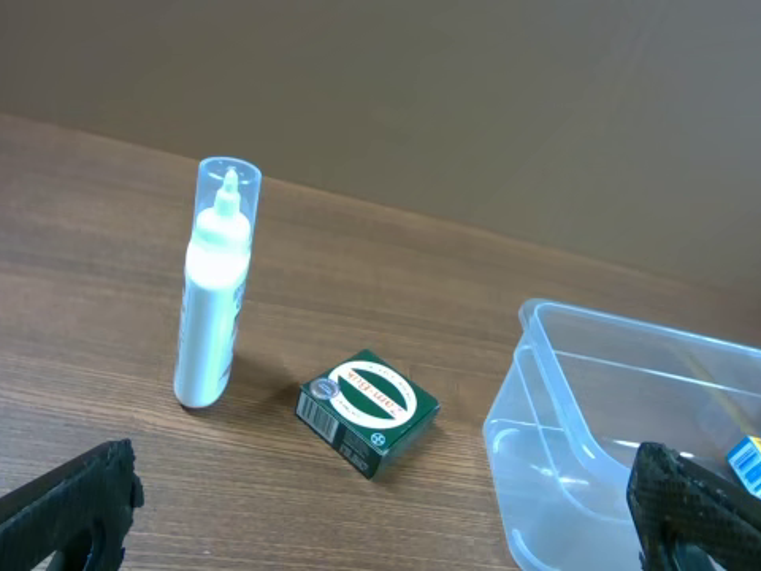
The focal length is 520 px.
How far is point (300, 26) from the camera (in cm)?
51.0
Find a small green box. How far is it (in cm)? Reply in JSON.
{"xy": [365, 410], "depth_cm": 29.7}
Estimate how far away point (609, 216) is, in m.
0.634
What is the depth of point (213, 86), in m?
0.538
